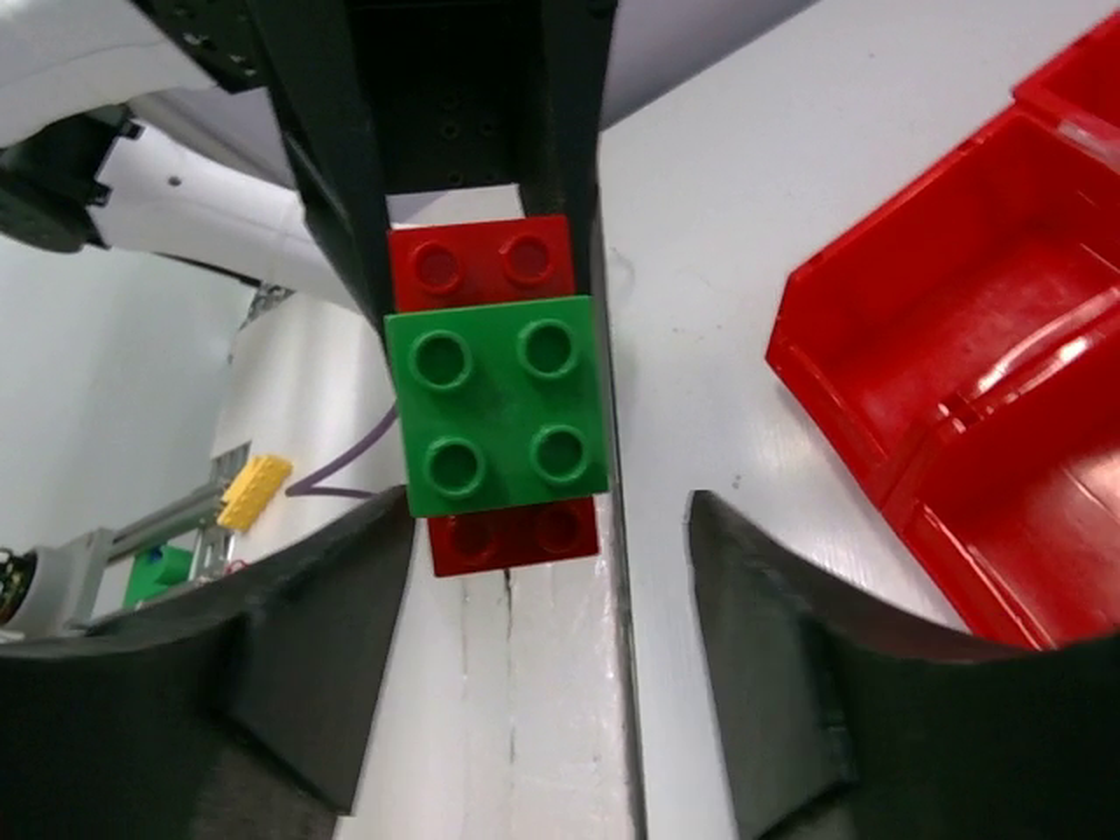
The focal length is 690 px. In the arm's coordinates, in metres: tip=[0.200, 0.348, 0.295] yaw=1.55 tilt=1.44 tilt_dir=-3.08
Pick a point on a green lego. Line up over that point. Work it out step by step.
Green lego: pixel (499, 403)
Spot straight below the gripper: (872, 684)
Offset right in the image ≈ 0.021 m (as if seen from straight overhead; perspective puts the point's pixel left of the landing spot)
Offset up in the image ≈ -0.003 m
Image right, in the arm's axes = (cos(yaw), sin(yaw)) = (cos(1.55), sin(1.55)) = (0.021, 1.000)
Image up, in the arm's axes = (-sin(yaw), cos(yaw)) = (-1.000, 0.021)
Move = offset right · image right + offset up · image up = 0.021 · (0.021, 1.000) + (-0.003) · (-1.000, 0.021) = (0.003, 0.021) m
Goal = tip + move = (0.200, 0.348) + (0.003, 0.021) = (0.203, 0.369) m
Distance to move = √(0.003² + 0.021²) = 0.021 m
Already lined up (within 0.02 m)? 0.021 ≥ 0.02, so no
